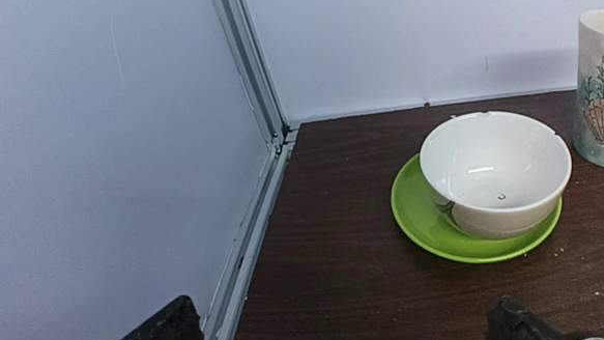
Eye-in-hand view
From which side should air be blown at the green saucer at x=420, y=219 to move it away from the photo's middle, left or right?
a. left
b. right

a

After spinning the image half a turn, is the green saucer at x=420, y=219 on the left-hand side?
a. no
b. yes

b

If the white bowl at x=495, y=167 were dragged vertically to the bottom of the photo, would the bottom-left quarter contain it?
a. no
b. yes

a

